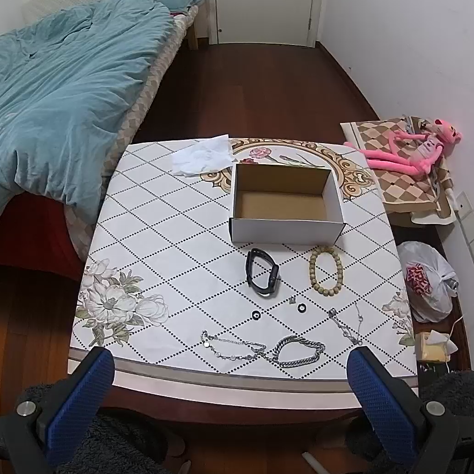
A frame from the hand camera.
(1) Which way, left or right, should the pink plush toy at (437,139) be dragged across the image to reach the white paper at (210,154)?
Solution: left
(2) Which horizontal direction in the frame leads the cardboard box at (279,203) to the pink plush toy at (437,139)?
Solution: right
